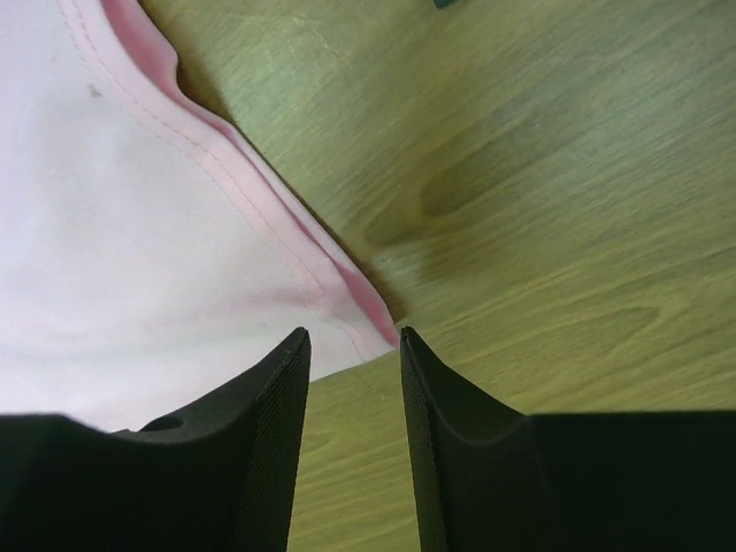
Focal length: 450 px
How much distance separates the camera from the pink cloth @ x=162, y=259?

7.1 inches

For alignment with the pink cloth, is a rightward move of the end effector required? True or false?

false

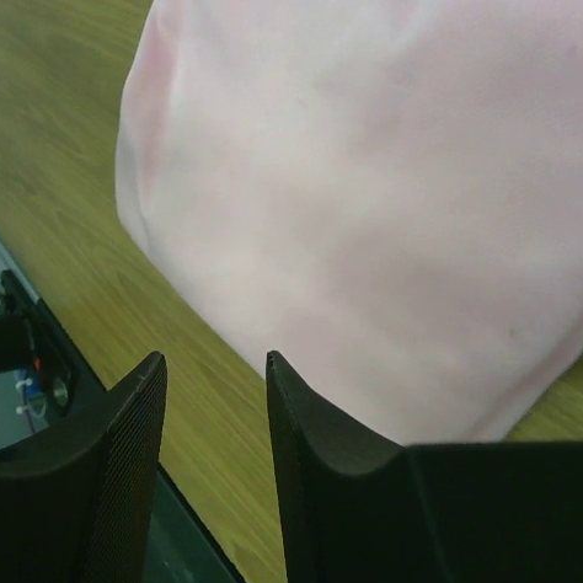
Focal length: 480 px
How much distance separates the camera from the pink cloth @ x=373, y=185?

7.5 inches

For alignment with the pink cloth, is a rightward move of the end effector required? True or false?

true

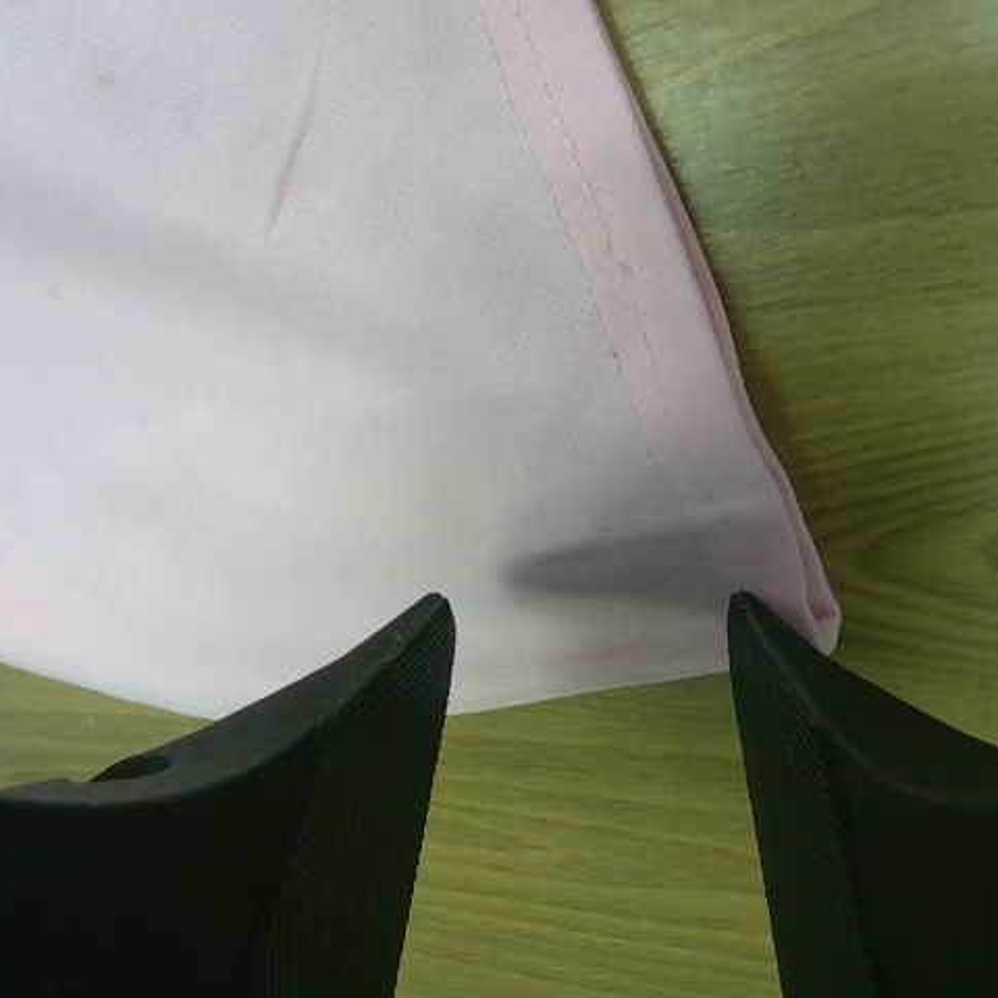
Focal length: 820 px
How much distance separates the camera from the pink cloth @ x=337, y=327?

6.2 inches

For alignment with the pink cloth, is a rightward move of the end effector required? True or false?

false

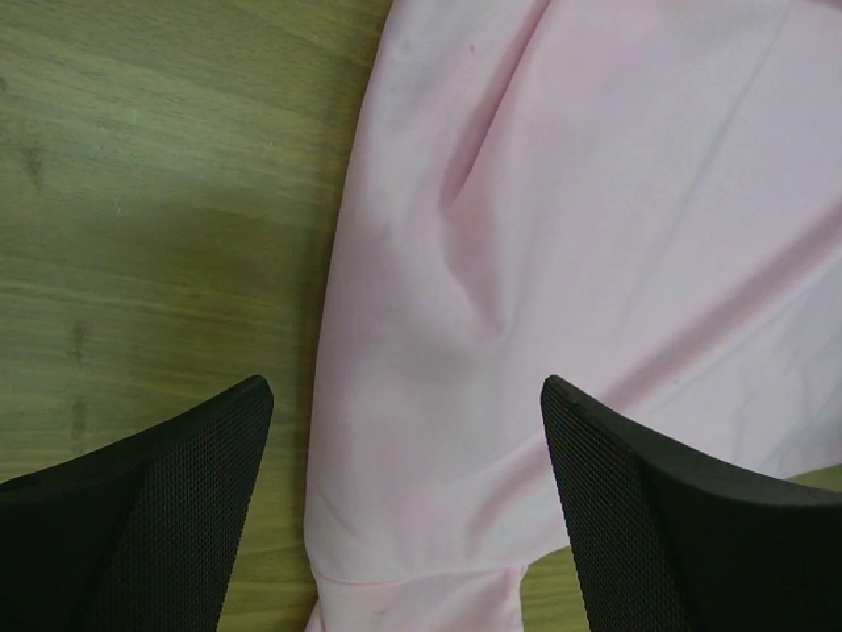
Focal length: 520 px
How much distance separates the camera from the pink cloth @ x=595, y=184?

10.2 inches

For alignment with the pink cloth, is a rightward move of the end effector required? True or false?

true

